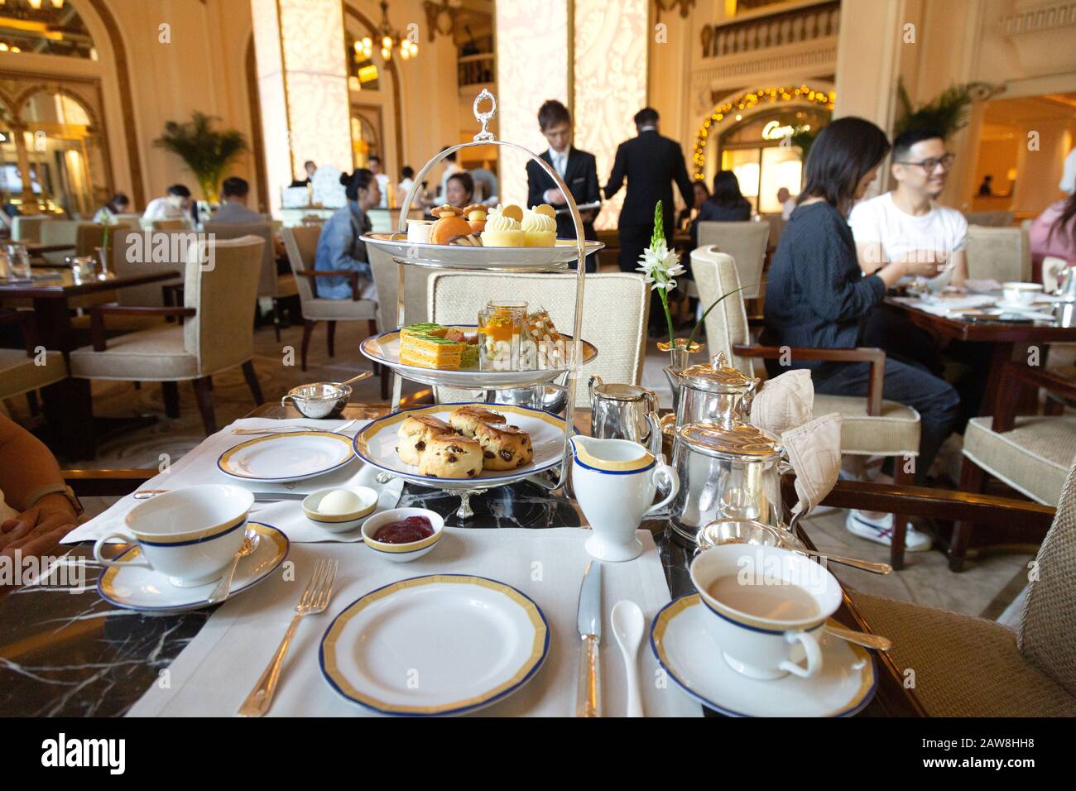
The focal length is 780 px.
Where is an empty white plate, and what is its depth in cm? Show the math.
Position in the image: (434, 644)
Edge pixels: (319, 658), (547, 632)
Apparent size = √((547 − 319)² + (658 − 632)²) = 229 px
Real size ≈ 16.6 cm
Depth = focal length × real size ÷ apparent size = 780 × 16.6 ÷ 229 = 56.5 cm
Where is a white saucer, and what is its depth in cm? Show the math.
Position in the image: (753, 694)
Edge pixels: (650, 644), (870, 698)
Apparent size = √((870 − 650)² + (698 − 644)²) = 227 px
Real size ≈ 15.4 cm
Depth = focal length × real size ÷ apparent size = 780 × 15.4 ÷ 227 = 52.9 cm
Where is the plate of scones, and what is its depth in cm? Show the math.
Position in the image: (463, 444)
Edge pixels: (354, 447), (563, 440)
Apparent size = √((563 − 354)² + (447 − 440)²) = 209 px
Real size ≈ 21.3 cm
Depth = focal length × real size ÷ apparent size = 780 × 21.3 ÷ 209 = 79.5 cm
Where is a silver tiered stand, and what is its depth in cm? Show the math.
Position in the image: (548, 266)
Edge pixels: (483, 88), (496, 486)
Apparent size = √((496 − 483)² + (486 − 88)²) = 398 px
Real size ≈ 42.1 cm
Depth = focal length × real size ÷ apparent size = 780 × 42.1 ÷ 398 = 82.5 cm
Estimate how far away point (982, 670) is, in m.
0.817
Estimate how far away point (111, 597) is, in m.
0.615
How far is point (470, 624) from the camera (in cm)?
59.4
